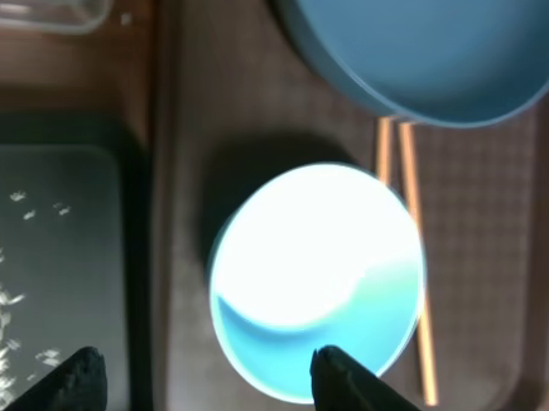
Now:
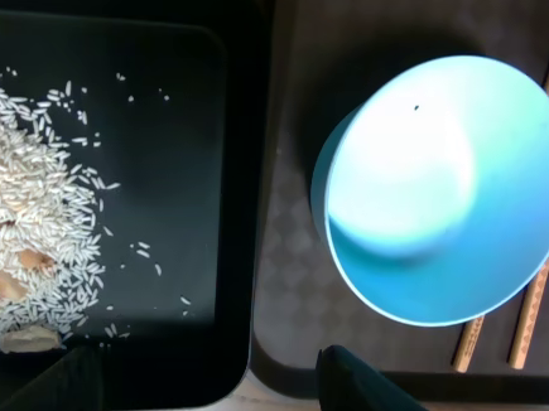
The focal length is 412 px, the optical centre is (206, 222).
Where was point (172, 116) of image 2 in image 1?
[70, 227]
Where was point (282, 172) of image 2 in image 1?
[181, 267]
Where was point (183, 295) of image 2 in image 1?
hidden
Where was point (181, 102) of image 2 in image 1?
[77, 214]
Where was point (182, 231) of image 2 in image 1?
[89, 335]
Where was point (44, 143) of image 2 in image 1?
out of view
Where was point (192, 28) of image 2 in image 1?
[83, 147]
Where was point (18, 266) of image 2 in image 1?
out of view
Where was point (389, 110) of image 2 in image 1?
[270, 202]
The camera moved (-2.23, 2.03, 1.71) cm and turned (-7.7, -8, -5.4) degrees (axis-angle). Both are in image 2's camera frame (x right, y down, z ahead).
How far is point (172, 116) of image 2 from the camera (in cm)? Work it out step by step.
Same point in image 1: (70, 227)
Lens distortion: small
Without the rotation = (70, 227) rotated by (7.7, 8, 5.4) degrees = (133, 162)
Shift in y = 162 - 116 = 46 px
Pixels from centre = 162 - 222 = -60 px
Depth = (focal length * move down - pixels from centre * move ahead) / shift = (412 * 2.03 - (-60) * 1.71) / 46 = (836.36 - (-102.6)) / 46 = 938.96 / 46 = 20.4 cm
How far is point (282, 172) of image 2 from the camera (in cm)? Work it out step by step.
Same point in image 1: (181, 267)
Lens distortion: small
Without the rotation = (181, 267) rotated by (7.7, 8, 5.4) degrees = (237, 212)
Shift in x = 237 - 282 = -45 px
Pixels from centre = 237 - 206 = 31 px
Depth = (focal length * move right - pixels from centre * move ahead) / shift = (412 * (-2.23) - 31 * 1.71) / (-45) = (-918.76 - 53.01) / (-45) = -971.77 / (-45) = 21.6 cm
